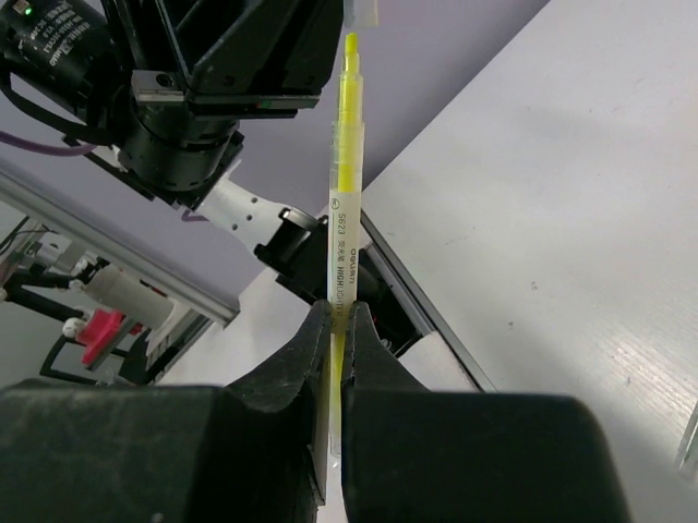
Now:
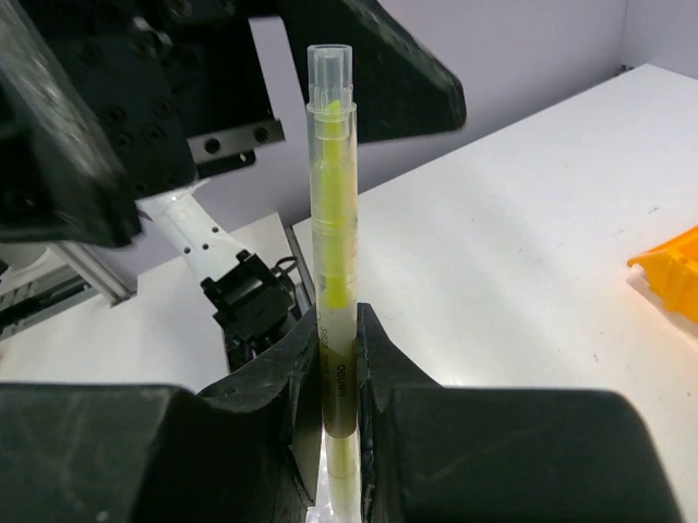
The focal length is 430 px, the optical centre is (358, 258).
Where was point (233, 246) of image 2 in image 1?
[274, 208]
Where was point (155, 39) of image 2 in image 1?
moved
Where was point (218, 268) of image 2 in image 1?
[265, 233]
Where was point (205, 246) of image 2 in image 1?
[249, 217]
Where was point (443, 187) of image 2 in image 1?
[491, 100]
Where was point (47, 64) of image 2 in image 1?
moved
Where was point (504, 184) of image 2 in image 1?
[556, 64]
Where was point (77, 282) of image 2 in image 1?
[201, 322]
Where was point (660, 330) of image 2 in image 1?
out of view
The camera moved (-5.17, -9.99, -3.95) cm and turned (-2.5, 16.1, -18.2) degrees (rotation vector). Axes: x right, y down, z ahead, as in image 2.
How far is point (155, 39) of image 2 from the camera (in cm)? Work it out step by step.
Same point in image 1: it moved, so can't triangulate
Depth by eye ≈ 13.7 cm
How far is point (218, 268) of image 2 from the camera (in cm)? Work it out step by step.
Same point in image 1: (265, 233)
Lens distortion: small
Corrected for the turn = (265, 233) rotated by (2.5, -16.1, 18.2) degrees = (146, 159)
Shift in y = 159 - 268 = -109 px
Pixels from centre = 159 - 258 = -99 px
Depth = (focal length × move down - pixels from centre × move ahead) / shift = (430 × (-9.99) - (-99) × (-3.95)) / (-109) = (-4295.7 - 391.05) / (-109) = -4686.75 / (-109) = 43.0 cm
